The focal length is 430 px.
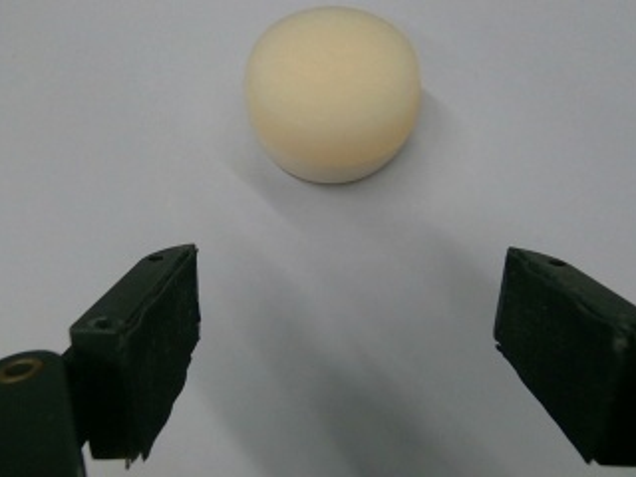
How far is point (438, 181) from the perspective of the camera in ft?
0.57

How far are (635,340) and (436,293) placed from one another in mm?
89

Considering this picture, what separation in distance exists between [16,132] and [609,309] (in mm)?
223

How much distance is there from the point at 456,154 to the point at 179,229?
0.377ft

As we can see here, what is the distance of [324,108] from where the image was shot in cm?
14.8

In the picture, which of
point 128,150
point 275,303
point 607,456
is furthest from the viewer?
point 128,150

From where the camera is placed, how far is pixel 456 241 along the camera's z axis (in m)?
0.16

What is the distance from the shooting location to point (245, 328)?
151mm

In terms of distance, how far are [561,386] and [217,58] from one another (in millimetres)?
188

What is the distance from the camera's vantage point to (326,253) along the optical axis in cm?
16.1

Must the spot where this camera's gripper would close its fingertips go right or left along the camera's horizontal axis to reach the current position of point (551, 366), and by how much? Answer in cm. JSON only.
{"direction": "right", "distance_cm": 3.8}

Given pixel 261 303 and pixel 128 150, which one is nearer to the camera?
pixel 261 303

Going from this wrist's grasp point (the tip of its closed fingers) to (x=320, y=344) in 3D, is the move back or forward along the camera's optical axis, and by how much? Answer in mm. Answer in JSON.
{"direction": "forward", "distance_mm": 35}

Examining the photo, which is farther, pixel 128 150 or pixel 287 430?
pixel 128 150

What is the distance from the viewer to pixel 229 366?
0.478 ft

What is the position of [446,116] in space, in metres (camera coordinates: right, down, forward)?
(0.054, -0.052, 0.185)

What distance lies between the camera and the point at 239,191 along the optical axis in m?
0.17

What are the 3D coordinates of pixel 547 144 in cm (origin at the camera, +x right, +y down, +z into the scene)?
(9.4, -3.9, 17.9)

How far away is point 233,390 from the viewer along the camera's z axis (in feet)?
0.47

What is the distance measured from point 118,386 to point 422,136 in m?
0.15

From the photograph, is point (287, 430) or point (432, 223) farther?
point (432, 223)

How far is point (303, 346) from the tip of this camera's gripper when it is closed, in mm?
48

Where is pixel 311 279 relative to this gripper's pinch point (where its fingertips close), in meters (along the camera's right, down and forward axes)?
(-0.008, 0.008, 0.045)

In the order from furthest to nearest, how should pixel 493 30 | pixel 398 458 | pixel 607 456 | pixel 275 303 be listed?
pixel 493 30 > pixel 275 303 > pixel 398 458 > pixel 607 456

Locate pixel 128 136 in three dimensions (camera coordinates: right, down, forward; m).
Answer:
(-0.083, -0.045, 0.185)

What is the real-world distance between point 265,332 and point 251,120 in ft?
0.25

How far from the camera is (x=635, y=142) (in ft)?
0.58
